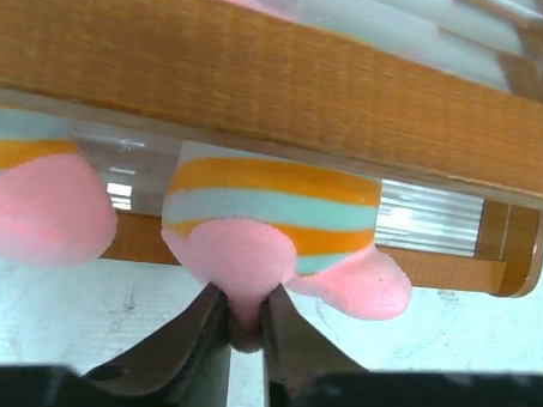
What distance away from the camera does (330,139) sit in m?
0.075

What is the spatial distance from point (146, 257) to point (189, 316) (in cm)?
10.2

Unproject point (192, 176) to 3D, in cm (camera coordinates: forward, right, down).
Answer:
(12.4, -2.1, -0.7)

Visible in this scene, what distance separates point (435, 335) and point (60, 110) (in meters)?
0.283

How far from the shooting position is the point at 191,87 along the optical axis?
66 mm

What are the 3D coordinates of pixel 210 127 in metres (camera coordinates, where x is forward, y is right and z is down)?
(0.067, -0.009, -0.011)

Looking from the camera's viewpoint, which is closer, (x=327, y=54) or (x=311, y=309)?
(x=327, y=54)

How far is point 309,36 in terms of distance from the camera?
0.074 m

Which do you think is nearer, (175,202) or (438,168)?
(438,168)

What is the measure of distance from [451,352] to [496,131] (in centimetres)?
24.9

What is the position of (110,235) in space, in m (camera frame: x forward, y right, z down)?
(0.146, -0.050, 0.010)

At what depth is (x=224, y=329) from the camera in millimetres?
121

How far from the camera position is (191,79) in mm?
66

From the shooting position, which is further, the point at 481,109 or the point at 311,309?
the point at 311,309

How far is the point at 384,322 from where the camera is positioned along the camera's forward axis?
27.7 centimetres

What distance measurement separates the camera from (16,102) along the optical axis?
61 millimetres

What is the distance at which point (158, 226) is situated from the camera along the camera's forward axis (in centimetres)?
20.0

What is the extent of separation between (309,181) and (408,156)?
0.158 ft

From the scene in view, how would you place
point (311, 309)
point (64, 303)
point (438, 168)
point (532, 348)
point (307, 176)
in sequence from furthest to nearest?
point (532, 348) → point (311, 309) → point (64, 303) → point (307, 176) → point (438, 168)

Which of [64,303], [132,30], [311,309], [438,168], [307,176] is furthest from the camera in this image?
[311,309]

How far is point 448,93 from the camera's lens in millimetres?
85

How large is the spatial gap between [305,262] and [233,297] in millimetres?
23
